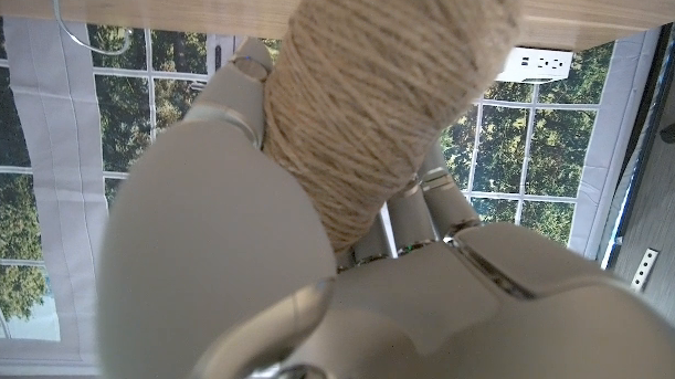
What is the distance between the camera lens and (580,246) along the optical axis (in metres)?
0.640

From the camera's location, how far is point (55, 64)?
48.7 centimetres

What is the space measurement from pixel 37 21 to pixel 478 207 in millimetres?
1007

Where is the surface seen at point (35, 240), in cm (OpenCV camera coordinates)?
(-69.7, 10.8, 53.9)

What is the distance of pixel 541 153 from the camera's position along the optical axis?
0.611m

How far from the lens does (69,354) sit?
593 millimetres

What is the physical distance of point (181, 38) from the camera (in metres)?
0.501

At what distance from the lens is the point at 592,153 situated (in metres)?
0.608

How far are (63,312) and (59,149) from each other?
368 mm

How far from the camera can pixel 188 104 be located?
518 mm

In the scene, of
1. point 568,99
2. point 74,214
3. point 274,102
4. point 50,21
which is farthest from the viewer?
point 568,99

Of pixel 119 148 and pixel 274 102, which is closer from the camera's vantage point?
pixel 274 102

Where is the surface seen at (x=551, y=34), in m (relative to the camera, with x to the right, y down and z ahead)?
(0.373, -0.248, 0.452)

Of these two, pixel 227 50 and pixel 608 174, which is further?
pixel 608 174

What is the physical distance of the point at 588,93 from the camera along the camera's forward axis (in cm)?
58.6

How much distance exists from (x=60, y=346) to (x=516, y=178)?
3.950 ft

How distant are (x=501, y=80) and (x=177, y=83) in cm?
70.3

